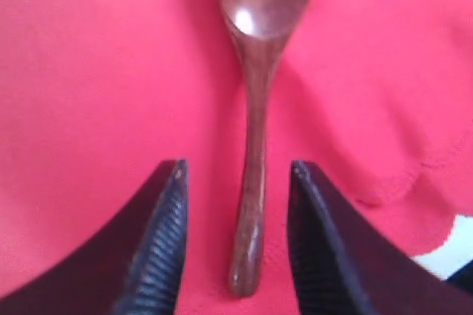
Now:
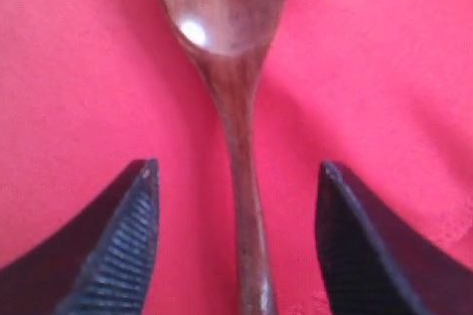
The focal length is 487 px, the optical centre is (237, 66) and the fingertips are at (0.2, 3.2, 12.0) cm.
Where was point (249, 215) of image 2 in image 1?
[256, 164]
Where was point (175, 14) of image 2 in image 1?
[226, 2]
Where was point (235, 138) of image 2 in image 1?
[256, 103]
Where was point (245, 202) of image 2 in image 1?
[255, 153]
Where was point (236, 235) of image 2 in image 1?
[242, 181]
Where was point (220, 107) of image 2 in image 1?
[247, 78]
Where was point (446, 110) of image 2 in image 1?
[404, 100]
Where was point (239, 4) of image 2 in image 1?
[274, 1]
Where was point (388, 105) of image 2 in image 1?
[364, 91]
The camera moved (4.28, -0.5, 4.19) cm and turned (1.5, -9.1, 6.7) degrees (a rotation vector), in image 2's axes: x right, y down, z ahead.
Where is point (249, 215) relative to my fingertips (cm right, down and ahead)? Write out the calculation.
Same point in image 1: (256, 164)
Lens distortion: small
Without the rotation = (256, 164) rotated by (-1.5, 9.1, -6.7) degrees = (347, 172)
Parallax in x = 347 - 249 = 98 px
Pixels from centre = 347 - 237 = 110 px
Depth = (focal length * move right - pixels from centre * move ahead) / parallax = (487 * 4.28 - 110 * 4.19) / 98 = (2084.36 - 460.9) / 98 = 1623.46 / 98 = 16.6 cm
Right of the camera = (x - centre x) * depth / focal length = (249 - 237) * 16.6 / 487 = 0.4 cm
Down from the camera = (y - centre y) * depth / focal length = (215 - 66) * 16.6 / 487 = 5.1 cm
Offset = (right, down, depth) - fingertips = (0.4, 5.1, 16.6) - (0.2, 3.2, 12.0) = (0.2, 1.9, 4.6) cm
Between the fingers? no
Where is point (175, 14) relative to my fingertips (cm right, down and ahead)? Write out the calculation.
Same point in image 1: (226, 2)
Lens distortion: small
Without the rotation = (226, 2) rotated by (-1.5, 9.1, -6.7) degrees = (297, 12)
Parallax in x = 297 - 175 = 122 px
Pixels from centre = 297 - 237 = 60 px
Depth = (focal length * move right - pixels from centre * move ahead) / parallax = (487 * 4.28 - 60 * 4.19) / 122 = (2084.36 - 251.4) / 122 = 1832.96 / 122 = 15.0 cm
Right of the camera = (x - centre x) * depth / focal length = (175 - 237) * 15.0 / 487 = -1.9 cm
Down from the camera = (y - centre y) * depth / focal length = (14 - 66) * 15.0 / 487 = -1.6 cm
Offset = (right, down, depth) - fingertips = (-1.9, -1.6, 15.0) - (0.2, 3.2, 12.0) = (-2.1, -4.8, 3.0) cm
Between the fingers? no
